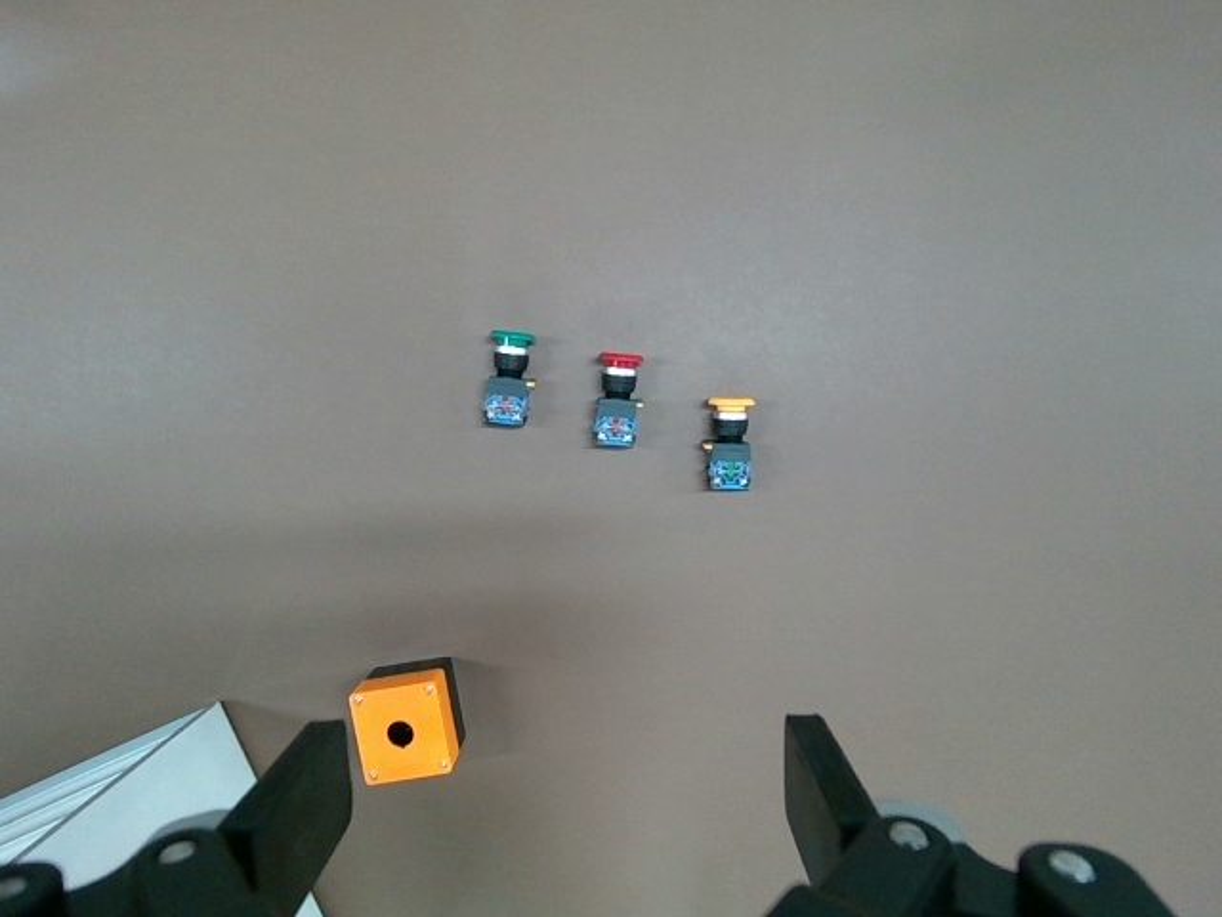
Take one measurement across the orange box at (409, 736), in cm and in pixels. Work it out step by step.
Real size ≈ 9.3 cm
Endpoints: (398, 666), (417, 779)
Size in pixels = √((417 - 398)² + (779 - 666)²) = 115 px
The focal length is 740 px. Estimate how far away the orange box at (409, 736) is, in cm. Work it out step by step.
Depth = focal length · real size / size in pixels = 740 · 9.3 / 115 = 59.8 cm
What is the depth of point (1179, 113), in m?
0.617
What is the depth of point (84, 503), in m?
0.642
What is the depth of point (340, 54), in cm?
61.0
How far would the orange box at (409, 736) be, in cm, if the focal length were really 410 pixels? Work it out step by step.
Depth = focal length · real size / size in pixels = 410 · 9.3 / 115 = 33.2 cm
